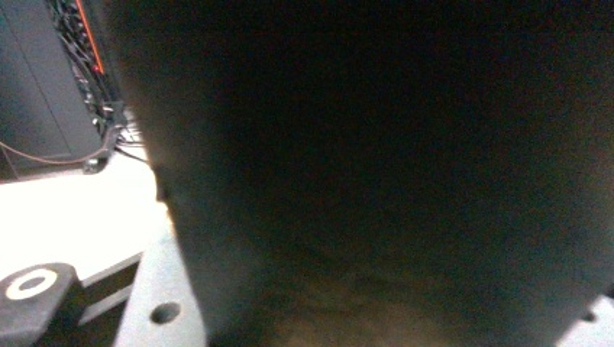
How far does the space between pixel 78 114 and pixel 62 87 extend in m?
0.117

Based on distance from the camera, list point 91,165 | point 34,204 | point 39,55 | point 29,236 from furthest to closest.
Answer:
point 91,165 > point 39,55 > point 34,204 > point 29,236

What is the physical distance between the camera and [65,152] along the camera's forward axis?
1.312 metres

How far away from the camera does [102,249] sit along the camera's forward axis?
0.858ft

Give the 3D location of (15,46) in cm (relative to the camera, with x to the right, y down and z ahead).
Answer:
(-101.3, -44.2, 108.6)

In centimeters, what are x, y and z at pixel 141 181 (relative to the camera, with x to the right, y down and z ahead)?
(-17.9, 0.8, 33.8)

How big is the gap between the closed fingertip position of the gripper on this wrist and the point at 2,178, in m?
1.557

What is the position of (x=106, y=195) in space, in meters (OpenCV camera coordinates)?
(-0.203, 0.022, 0.316)

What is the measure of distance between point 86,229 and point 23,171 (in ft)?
4.379

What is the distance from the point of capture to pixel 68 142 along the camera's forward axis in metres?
1.300

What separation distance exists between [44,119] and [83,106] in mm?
141

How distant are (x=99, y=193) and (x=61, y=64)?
1203mm

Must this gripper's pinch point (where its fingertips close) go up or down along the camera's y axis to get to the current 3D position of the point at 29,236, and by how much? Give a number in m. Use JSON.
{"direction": "down", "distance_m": 0.052}

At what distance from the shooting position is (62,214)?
0.292m

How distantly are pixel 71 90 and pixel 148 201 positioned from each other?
1.253 metres

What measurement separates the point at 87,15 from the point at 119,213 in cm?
158.1

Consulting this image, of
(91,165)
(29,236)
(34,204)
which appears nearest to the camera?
(29,236)

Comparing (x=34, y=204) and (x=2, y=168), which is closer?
(x=34, y=204)

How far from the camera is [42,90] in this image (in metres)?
1.179

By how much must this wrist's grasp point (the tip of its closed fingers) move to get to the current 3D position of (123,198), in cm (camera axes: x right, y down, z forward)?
(-19.4, 2.3, 20.3)

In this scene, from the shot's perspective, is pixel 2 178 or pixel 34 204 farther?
pixel 2 178

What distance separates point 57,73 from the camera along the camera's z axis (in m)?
1.184

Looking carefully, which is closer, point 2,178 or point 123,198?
point 123,198

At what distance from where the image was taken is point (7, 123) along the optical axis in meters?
1.157

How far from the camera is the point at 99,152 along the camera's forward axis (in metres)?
1.353

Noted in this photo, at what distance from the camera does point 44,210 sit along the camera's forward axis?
0.295 meters
